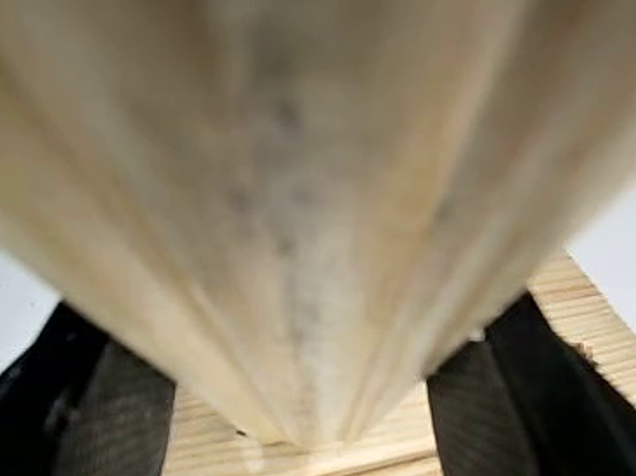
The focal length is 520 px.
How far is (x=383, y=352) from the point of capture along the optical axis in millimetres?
75

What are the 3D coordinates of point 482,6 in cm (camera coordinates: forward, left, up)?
(5.5, -1.8, 2.5)

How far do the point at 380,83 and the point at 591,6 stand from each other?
25mm

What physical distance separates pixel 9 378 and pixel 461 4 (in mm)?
68

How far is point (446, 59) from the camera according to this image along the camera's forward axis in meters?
0.057

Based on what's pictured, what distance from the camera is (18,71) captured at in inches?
2.49

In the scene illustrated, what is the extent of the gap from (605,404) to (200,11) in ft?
0.216

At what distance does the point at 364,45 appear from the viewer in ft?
0.185

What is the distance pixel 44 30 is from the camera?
0.204ft

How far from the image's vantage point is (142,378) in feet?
0.246

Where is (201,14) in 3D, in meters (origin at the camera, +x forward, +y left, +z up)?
(0.059, 0.013, 0.025)

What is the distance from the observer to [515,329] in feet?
0.227

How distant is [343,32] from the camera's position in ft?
0.185

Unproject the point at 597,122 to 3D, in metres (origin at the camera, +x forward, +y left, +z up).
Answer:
(0.064, -0.034, 0.014)

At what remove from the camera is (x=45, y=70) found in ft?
0.206
